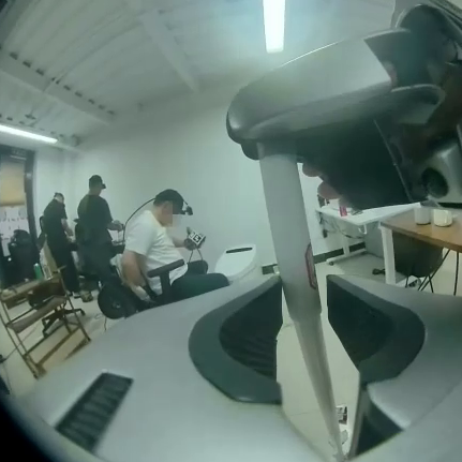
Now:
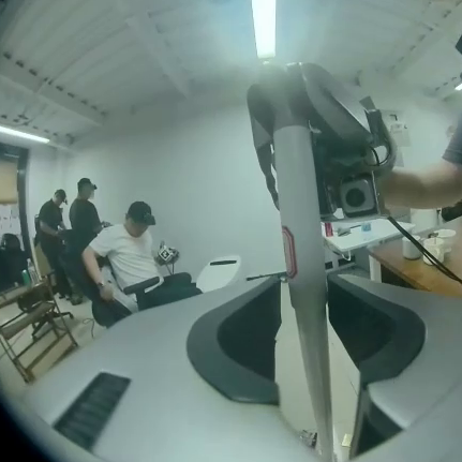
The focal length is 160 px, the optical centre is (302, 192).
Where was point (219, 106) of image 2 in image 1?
[229, 101]
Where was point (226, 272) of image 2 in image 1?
[242, 260]
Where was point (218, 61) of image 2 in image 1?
[227, 57]
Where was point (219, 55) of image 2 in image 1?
[228, 51]
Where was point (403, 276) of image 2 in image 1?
[417, 235]
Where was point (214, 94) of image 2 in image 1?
[224, 90]
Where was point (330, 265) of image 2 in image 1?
[341, 251]
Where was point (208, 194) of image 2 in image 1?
[221, 185]
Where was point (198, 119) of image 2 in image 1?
[209, 113]
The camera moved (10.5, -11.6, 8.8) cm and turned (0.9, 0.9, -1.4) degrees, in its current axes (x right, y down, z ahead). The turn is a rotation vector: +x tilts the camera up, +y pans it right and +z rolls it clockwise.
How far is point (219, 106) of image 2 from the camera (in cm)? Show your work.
In image 1: (229, 101)
Lens distortion: too large to triangulate
Depth ~ 192.9 cm
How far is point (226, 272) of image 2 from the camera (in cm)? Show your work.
In image 1: (242, 260)
Lens distortion: too large to triangulate
Depth ~ 134.4 cm
